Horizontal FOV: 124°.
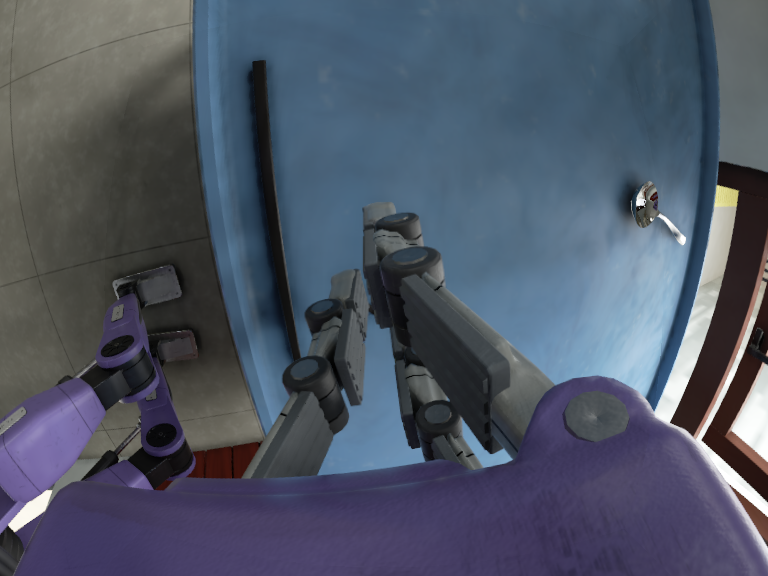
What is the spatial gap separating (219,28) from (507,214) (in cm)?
21.0

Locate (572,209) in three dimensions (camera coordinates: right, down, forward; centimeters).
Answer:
(14.9, -6.2, 25.0)

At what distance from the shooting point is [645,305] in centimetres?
34.3

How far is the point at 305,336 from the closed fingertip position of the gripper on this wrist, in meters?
0.083

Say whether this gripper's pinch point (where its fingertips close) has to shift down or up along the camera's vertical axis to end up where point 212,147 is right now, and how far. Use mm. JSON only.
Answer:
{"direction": "up", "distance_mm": 71}

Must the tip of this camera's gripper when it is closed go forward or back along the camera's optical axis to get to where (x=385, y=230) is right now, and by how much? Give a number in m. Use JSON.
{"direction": "back", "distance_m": 0.036}

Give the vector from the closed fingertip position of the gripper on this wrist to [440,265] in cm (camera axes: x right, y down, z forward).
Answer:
(1.8, -1.2, -6.6)

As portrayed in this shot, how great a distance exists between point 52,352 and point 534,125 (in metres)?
1.384

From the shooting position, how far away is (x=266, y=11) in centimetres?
13.9

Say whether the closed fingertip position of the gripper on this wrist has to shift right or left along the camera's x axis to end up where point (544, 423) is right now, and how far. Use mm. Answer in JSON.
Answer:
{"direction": "right", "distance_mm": 22}

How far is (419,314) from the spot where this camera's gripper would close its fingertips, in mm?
80

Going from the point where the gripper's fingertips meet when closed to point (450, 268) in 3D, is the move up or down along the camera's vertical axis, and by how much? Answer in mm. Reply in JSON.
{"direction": "up", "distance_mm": 20}

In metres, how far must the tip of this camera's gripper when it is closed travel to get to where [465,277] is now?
0.109

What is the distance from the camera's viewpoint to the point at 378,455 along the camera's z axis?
0.896 ft

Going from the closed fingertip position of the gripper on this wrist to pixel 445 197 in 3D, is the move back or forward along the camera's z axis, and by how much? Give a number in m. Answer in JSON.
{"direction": "forward", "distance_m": 0.065}

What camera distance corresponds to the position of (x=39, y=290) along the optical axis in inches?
28.97

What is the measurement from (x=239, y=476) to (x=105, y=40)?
1.398 meters

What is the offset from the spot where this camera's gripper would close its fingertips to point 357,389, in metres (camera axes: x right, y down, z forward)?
(-0.003, 0.024, -0.040)

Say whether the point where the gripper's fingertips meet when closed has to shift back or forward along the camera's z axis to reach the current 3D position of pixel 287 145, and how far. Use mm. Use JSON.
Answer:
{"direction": "forward", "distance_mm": 24}

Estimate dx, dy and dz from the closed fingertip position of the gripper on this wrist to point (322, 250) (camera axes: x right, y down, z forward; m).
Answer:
(-0.030, -0.028, 0.051)
